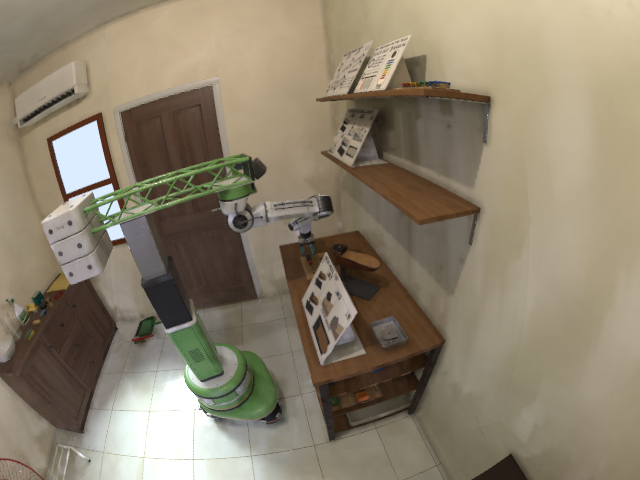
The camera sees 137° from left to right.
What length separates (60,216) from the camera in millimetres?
600

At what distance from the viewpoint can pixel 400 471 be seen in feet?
3.550

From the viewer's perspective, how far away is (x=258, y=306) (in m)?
2.496

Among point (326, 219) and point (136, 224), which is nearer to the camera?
point (136, 224)

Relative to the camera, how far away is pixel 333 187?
223.8cm

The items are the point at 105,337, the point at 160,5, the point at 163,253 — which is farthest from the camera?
the point at 105,337

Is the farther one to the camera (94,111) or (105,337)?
(105,337)

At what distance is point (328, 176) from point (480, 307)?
1.661m

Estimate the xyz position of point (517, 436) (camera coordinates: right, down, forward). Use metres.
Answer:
(0.678, 0.675, 0.558)

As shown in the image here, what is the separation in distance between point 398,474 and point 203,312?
2219mm

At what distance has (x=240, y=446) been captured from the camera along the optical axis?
4.236 feet

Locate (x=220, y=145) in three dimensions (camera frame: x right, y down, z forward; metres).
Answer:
(-0.764, -0.725, 1.866)

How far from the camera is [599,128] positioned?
0.282 m

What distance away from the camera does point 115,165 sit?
1666 millimetres

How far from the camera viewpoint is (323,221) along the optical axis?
2366 mm

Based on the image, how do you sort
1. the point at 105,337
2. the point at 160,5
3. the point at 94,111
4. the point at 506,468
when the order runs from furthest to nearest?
the point at 105,337
the point at 94,111
the point at 160,5
the point at 506,468

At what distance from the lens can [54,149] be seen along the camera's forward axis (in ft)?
4.555

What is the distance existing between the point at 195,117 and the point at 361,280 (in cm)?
165.8

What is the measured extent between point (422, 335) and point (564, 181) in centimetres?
86.7

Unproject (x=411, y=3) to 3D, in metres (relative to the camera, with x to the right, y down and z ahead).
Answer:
(0.349, -0.902, 0.692)

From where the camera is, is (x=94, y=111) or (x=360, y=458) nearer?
(x=360, y=458)

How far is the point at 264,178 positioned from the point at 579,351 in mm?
2130

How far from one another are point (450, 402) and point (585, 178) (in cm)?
111.5
